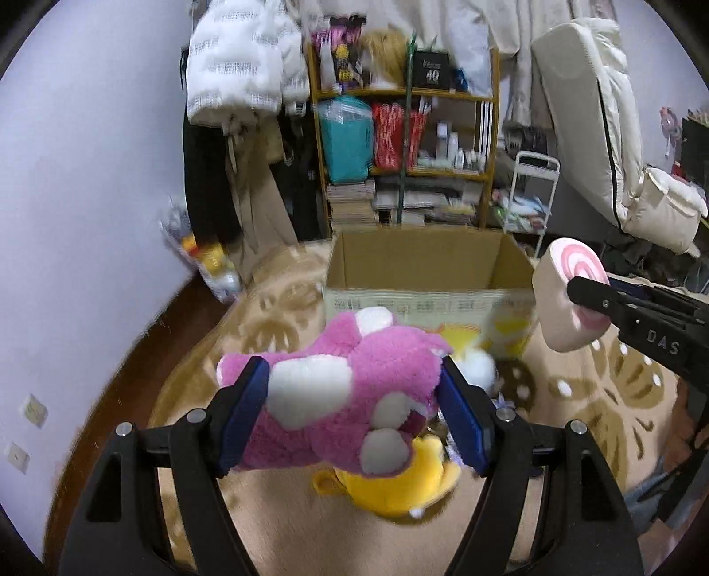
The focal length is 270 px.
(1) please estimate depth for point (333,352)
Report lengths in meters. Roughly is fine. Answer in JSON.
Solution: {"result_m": 0.11}
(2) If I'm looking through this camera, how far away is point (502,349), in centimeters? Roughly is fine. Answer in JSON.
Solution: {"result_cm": 29}
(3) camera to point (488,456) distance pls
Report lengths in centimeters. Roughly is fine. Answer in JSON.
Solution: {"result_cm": 6}
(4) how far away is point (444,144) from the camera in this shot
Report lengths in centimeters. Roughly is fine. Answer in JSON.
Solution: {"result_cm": 96}
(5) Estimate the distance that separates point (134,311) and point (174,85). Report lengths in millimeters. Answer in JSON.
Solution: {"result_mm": 936}
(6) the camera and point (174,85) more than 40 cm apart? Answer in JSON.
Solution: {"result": true}
